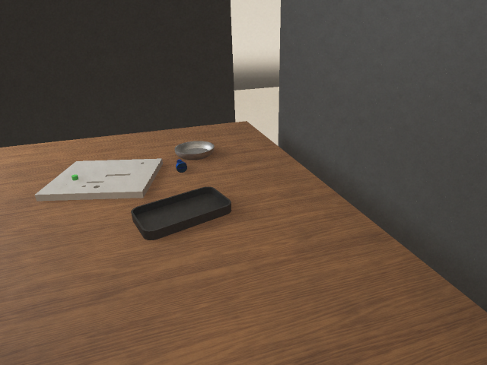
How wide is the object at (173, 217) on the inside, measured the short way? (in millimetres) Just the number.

77

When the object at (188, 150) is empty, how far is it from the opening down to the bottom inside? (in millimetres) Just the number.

16

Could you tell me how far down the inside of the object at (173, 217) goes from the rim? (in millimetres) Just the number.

12

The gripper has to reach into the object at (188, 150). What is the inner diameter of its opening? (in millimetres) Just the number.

87

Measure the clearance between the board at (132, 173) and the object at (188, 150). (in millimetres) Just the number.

37

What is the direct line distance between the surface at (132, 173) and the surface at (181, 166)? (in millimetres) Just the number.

96

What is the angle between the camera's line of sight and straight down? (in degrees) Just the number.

64

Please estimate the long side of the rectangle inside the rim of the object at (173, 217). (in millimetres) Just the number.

139

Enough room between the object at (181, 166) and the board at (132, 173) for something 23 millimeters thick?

yes

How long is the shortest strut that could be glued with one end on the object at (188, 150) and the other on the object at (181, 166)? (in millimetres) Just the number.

26

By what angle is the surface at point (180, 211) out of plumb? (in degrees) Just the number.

90

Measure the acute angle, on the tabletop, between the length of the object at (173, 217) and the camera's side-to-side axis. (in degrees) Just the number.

33

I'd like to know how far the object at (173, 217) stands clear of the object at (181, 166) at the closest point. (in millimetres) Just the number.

113

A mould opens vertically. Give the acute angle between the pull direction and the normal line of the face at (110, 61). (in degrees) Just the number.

90

